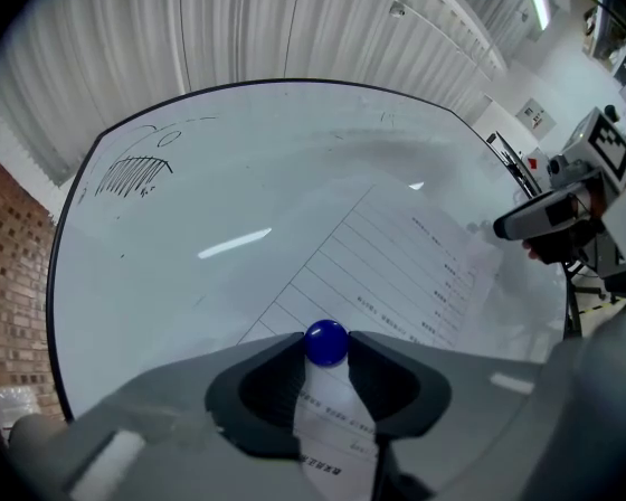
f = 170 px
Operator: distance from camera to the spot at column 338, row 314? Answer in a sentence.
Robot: I'd estimate 4.5 inches.
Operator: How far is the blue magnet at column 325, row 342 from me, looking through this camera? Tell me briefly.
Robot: Estimated at 3.9 inches.
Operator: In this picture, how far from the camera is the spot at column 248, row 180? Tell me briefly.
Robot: Maybe 5.6 inches.
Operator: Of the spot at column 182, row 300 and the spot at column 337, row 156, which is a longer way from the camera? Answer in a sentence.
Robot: The spot at column 337, row 156 is further away.
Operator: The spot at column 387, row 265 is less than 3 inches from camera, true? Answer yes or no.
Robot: no
